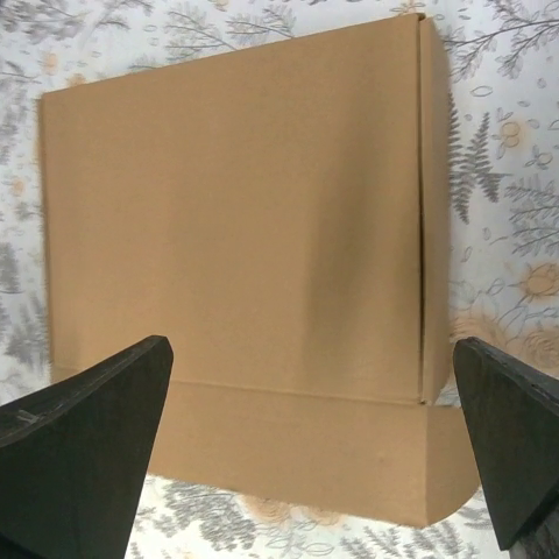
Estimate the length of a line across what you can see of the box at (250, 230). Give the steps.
Physical size ≈ 24.1 cm
Edge pixels: (238, 52), (270, 498)
Size in pixels = √((270 - 238)² + (498 - 52)²) = 447 px
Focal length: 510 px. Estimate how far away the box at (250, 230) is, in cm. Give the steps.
Depth = focal length · physical size / size in pixels = 510 · 24.1 / 447 = 27.5 cm
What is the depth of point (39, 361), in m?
0.437
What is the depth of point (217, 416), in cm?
28.5
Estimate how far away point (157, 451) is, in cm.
30.3
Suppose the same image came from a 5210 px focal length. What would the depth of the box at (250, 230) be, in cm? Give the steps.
Depth = focal length · physical size / size in pixels = 5210 · 24.1 / 447 = 280.9 cm
